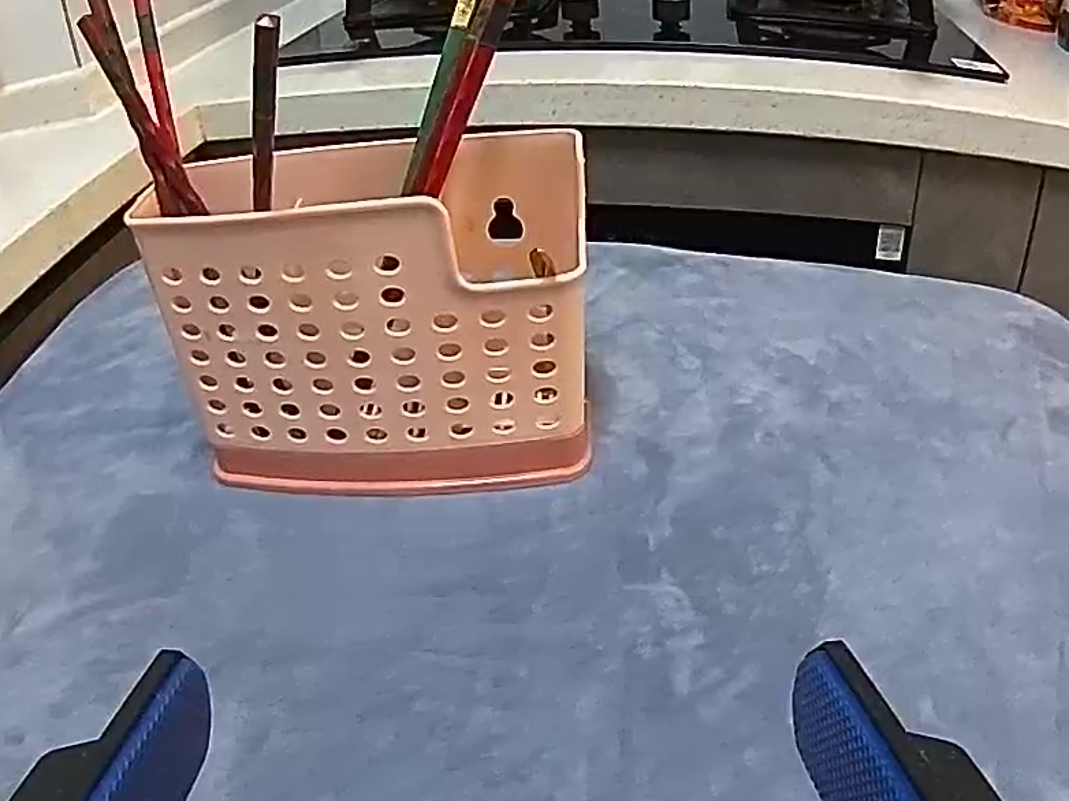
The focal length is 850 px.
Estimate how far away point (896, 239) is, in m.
0.693
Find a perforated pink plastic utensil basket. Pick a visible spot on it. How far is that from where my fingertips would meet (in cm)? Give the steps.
Where the fingertips would meet: pixel (510, 673), depth ≈ 12.9 cm
Perforated pink plastic utensil basket: pixel (369, 342), depth ≈ 33.8 cm
Ahead = object depth - fingertip depth = 33.8 - 12.9 = 20.9 cm
Right of the fingertips ≈ -5.5 cm
Down from the fingertips ≈ -7.5 cm
Total distance = √(ahead² + right² + down²) = √(20.9² + (-5.5)² + (-7.5)²) = 22.9 cm
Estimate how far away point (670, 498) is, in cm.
37.3
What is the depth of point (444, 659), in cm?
31.8
